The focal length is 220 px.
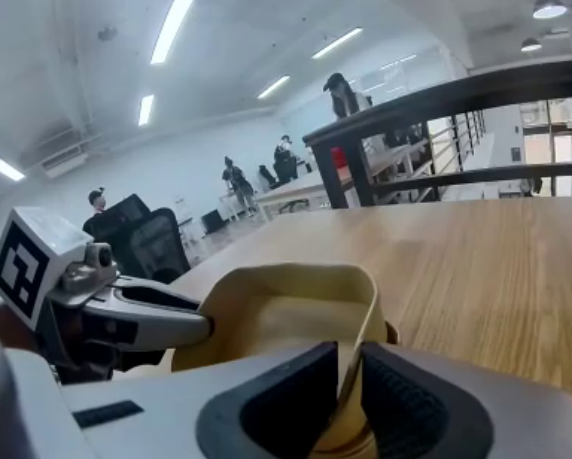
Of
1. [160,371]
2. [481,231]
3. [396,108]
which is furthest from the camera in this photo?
[396,108]

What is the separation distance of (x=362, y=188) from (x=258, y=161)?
628.1 cm

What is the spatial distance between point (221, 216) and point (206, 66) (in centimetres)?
360.2

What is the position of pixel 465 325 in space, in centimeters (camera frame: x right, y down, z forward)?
(16.9, 9.7, 16.2)

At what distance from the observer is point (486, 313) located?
15.7 centimetres

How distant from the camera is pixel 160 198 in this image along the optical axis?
535.6 cm

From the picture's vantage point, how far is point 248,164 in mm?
6467

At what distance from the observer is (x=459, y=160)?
2.277m

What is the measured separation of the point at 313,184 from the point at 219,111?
5637 millimetres

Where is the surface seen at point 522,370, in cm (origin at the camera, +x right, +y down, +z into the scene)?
(17.4, 11.5, 9.4)

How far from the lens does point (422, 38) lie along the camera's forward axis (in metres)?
3.190

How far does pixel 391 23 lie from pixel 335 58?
63.16 inches

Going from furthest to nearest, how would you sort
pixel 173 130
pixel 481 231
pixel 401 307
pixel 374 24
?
pixel 173 130
pixel 374 24
pixel 481 231
pixel 401 307

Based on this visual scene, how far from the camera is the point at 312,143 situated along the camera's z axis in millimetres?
777

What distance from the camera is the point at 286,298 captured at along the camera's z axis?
21.7 cm

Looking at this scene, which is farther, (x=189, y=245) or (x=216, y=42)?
(x=189, y=245)

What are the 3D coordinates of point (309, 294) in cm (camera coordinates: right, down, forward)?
(1.9, 5.6, 19.1)

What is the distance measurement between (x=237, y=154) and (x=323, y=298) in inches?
261.59

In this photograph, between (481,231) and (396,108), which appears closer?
(481,231)

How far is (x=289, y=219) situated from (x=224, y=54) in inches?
198.04

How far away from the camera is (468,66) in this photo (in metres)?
3.987

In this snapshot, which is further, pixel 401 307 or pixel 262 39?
pixel 262 39

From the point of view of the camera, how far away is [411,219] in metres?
0.417
